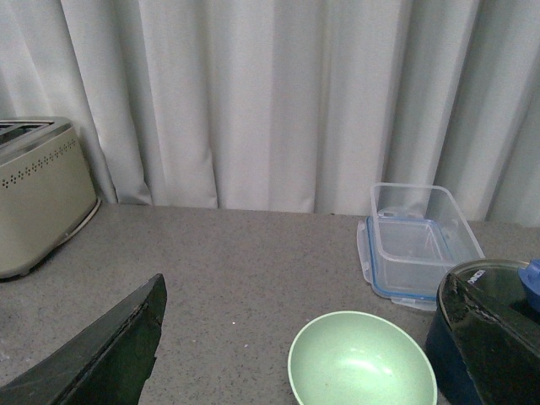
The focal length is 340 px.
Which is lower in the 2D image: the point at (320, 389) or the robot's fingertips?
The point at (320, 389).
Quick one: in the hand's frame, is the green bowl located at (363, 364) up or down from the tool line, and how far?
Down: 25.7 centimetres.
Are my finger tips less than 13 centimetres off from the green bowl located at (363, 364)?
Nope.
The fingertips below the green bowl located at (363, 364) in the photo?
Nope.
